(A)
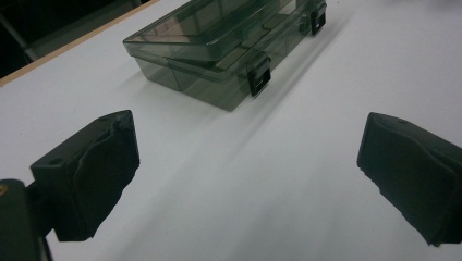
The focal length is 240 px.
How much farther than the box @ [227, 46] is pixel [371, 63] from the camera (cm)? Close to 4.7 centimetres.
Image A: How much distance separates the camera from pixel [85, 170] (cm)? Its depth is about 6.5 centimetres.
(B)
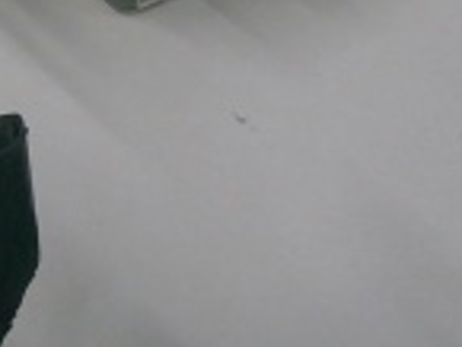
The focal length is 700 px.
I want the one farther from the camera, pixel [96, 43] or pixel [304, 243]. Pixel [96, 43] is the farther one.
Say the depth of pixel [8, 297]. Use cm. 8.6 centimetres, roughly.
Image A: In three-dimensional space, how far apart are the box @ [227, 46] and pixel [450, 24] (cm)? Estimated: 23.8 centimetres.
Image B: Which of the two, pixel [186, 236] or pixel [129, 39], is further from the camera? The more distant is pixel [129, 39].
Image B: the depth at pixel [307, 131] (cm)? Maybe 18.2 centimetres.
